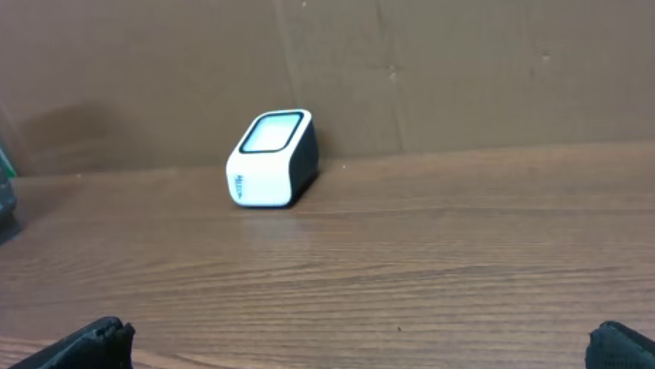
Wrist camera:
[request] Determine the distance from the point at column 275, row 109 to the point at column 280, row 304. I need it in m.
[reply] 0.355
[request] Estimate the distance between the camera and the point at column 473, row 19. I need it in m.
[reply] 0.532
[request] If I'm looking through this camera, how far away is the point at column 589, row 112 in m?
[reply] 0.532
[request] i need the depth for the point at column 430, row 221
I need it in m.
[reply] 0.472
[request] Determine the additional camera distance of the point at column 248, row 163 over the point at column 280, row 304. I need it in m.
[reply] 0.161
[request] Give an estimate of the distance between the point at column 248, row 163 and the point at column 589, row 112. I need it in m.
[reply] 0.422
